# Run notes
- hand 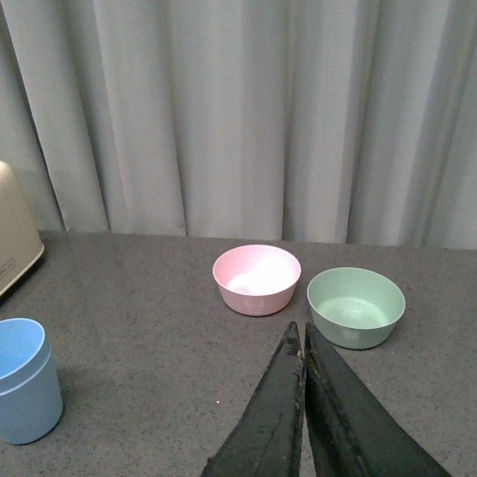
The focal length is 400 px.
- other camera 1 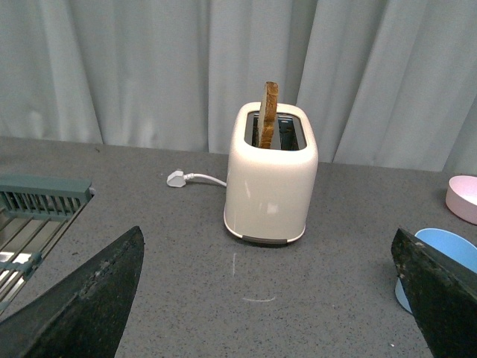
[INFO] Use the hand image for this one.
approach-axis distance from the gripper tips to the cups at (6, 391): 0.140m
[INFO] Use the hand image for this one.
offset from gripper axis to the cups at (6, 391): left 0.215m / down 0.197m
